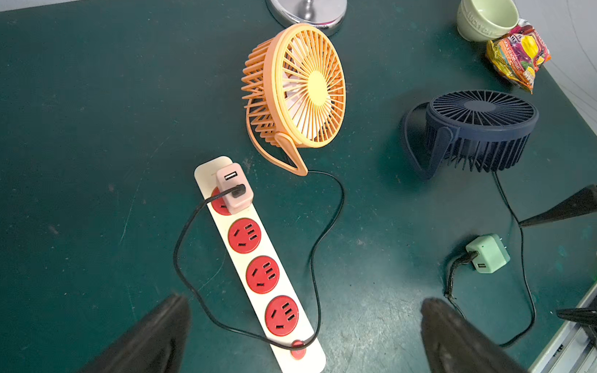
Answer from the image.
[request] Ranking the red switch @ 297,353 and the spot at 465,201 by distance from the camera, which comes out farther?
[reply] spot at 465,201
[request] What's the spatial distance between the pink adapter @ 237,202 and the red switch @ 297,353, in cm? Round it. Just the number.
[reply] 16
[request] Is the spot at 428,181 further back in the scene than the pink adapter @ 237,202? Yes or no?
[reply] Yes.
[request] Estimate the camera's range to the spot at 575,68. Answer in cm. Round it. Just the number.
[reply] 52
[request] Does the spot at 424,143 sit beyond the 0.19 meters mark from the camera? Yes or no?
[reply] Yes.
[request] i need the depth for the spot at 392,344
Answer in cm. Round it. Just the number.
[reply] 31
